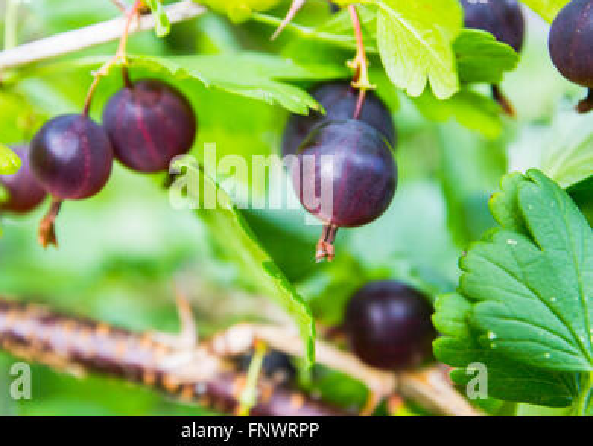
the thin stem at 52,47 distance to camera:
16.3 cm
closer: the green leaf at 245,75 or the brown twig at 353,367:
the green leaf
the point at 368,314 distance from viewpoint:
18.1 cm
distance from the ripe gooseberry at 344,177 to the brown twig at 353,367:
5.7 cm
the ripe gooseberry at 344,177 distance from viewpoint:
14.2 cm
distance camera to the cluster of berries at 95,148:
15.4 cm
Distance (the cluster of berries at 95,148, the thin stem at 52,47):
1.9 cm
